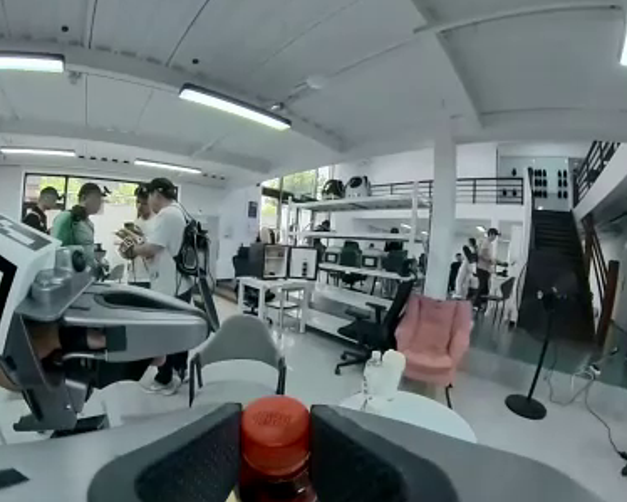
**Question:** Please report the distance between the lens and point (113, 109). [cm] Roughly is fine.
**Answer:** Estimated at 253 cm.

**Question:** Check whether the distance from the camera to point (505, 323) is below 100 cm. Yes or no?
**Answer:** No

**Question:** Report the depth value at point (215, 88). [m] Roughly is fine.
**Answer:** Around 2.38 m.

